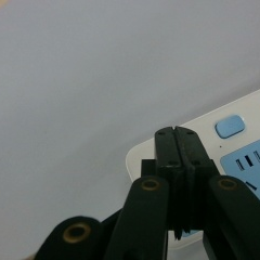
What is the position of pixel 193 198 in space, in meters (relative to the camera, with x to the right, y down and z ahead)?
(0.022, 0.024, 0.078)

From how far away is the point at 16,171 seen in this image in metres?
0.207

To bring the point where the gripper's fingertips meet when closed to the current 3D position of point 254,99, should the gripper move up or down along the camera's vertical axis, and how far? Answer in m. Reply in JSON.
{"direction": "up", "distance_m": 0.029}

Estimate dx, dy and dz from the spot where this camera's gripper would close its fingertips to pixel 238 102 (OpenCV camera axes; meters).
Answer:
(0.053, -0.027, 0.043)

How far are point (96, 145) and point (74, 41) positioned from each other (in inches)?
4.28

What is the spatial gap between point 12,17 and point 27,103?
0.105m

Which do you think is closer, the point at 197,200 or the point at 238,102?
the point at 197,200

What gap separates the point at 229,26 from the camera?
0.210 metres

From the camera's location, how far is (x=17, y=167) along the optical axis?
208mm

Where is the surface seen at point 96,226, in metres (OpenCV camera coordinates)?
(-0.008, 0.024, 0.060)

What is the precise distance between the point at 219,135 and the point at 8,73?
0.205m

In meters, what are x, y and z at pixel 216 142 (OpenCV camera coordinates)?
(0.057, 0.008, 0.151)

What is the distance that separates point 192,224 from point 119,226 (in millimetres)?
35

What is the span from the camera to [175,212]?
0.080 m

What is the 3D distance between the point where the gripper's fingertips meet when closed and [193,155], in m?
0.025

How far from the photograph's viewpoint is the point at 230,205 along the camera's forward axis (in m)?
0.060

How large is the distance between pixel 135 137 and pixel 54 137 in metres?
0.070

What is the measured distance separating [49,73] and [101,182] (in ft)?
0.381

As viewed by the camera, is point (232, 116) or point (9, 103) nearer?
point (232, 116)

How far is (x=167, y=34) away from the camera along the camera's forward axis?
0.717 feet

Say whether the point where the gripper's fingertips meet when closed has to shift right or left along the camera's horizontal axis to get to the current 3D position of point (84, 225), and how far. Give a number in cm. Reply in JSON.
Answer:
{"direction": "left", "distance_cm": 3.3}

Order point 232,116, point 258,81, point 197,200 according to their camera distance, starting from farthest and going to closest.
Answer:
point 258,81
point 232,116
point 197,200

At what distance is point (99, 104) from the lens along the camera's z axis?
210mm

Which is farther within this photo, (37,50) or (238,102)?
(37,50)

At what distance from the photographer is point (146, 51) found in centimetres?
21.7

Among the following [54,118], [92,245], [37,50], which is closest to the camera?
[92,245]

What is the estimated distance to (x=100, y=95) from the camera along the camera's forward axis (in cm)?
21.3
